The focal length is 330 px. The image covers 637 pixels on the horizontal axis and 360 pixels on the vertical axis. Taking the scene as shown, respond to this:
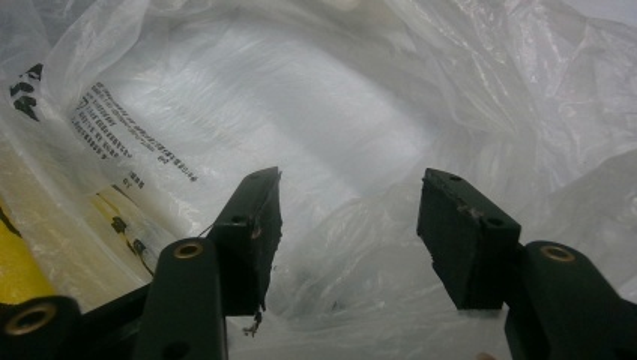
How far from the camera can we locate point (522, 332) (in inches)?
2.53

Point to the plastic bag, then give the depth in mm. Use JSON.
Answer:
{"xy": [353, 143], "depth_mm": 189}

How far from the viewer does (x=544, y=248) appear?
0.225 ft

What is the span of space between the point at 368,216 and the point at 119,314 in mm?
112

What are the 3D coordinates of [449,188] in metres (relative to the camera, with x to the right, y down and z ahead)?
(0.035, 0.002, 0.086)

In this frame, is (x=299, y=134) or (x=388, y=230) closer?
(x=388, y=230)

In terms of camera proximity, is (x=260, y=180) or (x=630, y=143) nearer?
(x=260, y=180)

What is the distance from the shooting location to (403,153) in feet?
0.621

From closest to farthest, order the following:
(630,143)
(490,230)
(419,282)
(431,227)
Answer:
(490,230)
(431,227)
(419,282)
(630,143)

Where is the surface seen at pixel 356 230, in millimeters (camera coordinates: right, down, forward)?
(18, 24, 153)

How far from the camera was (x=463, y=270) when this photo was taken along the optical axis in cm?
7.6

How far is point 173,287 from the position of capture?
2.41 inches

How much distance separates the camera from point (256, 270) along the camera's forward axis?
0.079m

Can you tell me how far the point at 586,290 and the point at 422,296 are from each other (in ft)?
0.278

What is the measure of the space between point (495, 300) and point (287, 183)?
0.383 feet

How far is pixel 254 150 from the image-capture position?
0.187 m

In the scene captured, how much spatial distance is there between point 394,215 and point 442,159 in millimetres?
52

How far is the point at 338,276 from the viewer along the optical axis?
5.76 inches
